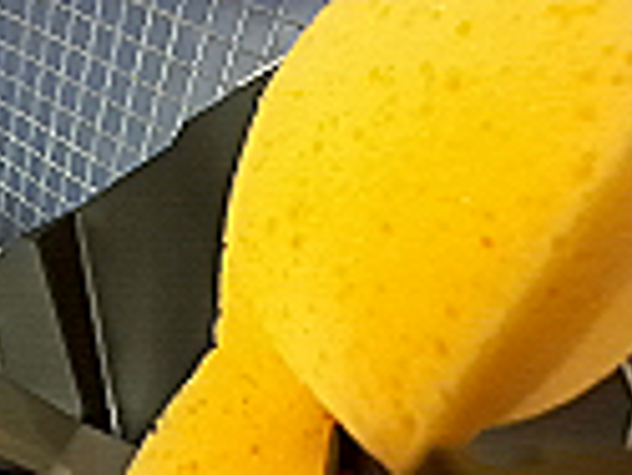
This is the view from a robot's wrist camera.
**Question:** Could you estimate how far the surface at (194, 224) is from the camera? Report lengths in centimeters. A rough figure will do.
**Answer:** Depth: 33 cm.

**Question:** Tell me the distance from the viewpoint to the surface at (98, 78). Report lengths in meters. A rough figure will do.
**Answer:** I'd estimate 0.72 m.

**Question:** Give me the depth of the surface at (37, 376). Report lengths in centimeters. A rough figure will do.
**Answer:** About 44 cm from the camera.

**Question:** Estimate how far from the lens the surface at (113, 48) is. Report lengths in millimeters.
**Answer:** I'd estimate 698 mm.

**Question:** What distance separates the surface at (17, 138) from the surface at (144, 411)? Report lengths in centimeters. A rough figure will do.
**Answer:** Approximately 70 cm.

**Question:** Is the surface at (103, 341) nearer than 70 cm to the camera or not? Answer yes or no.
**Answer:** yes

